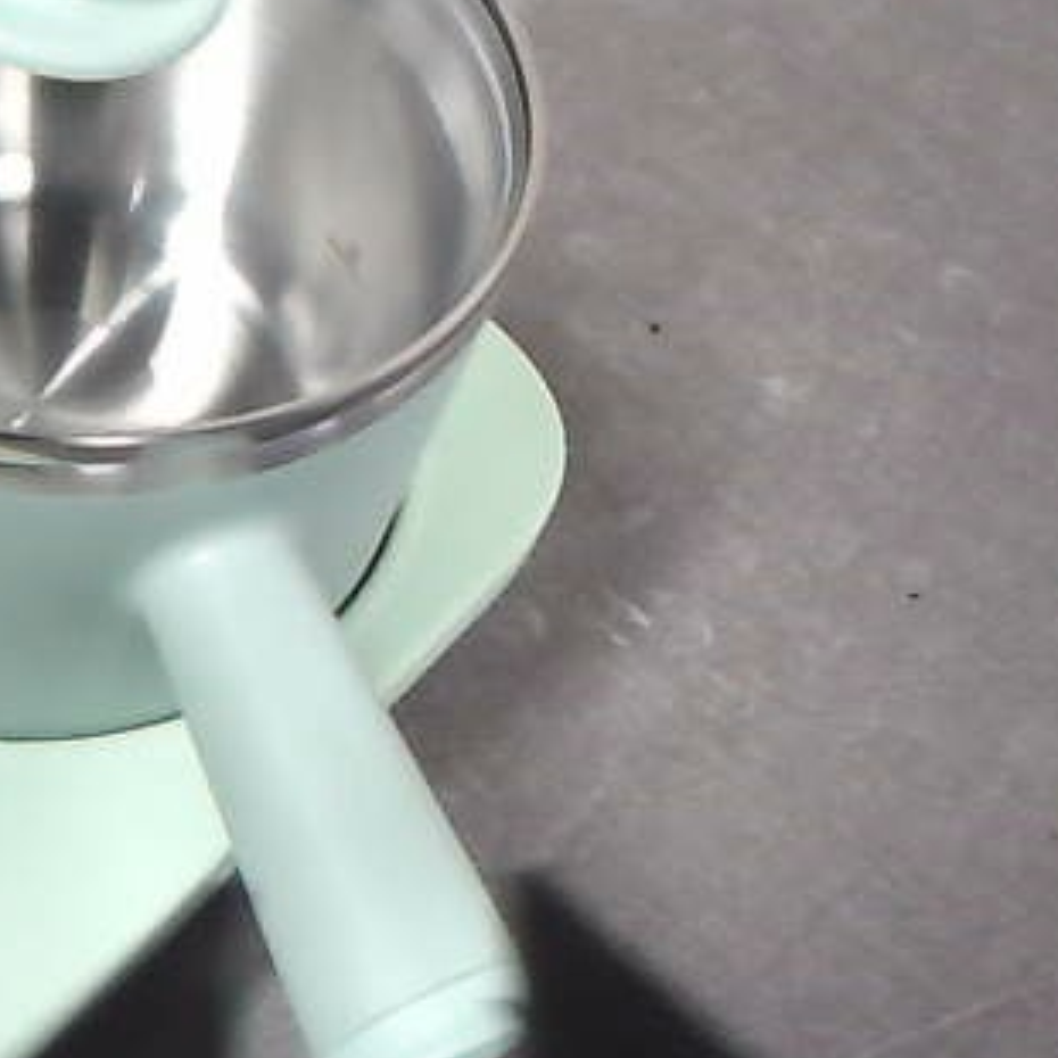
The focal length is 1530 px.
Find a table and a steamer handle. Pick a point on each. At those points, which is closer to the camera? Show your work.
Table: at (1028, 769), depth ≈ 38.8 cm
Steamer handle: at (322, 834), depth ≈ 20.8 cm
Comparison: 20.8 < 38.8
Closer: steamer handle
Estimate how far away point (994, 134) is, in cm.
52.8
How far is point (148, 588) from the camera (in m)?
0.230
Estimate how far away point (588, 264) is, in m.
0.452
